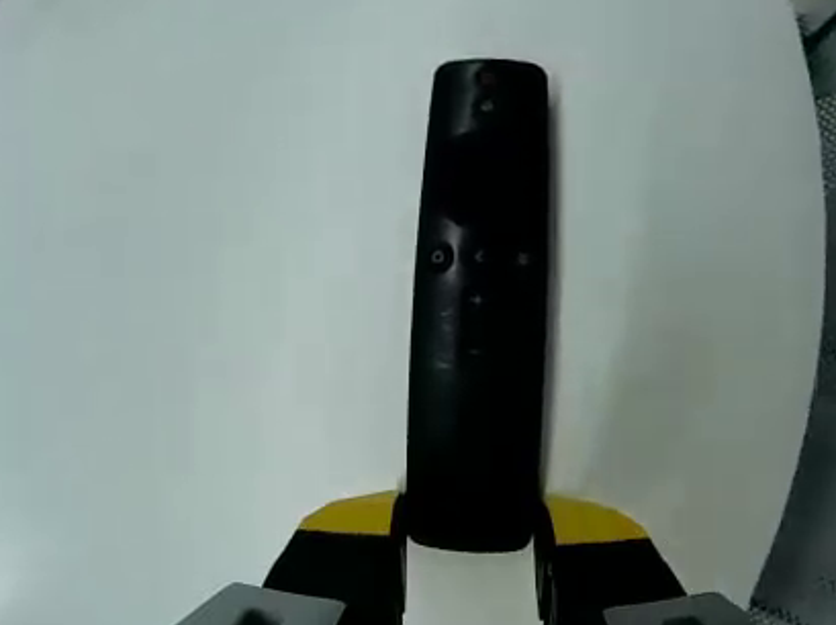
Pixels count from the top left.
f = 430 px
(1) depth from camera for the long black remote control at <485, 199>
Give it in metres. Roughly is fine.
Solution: About 0.11 metres.
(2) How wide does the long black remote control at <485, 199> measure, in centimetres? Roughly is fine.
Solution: About 3 centimetres.
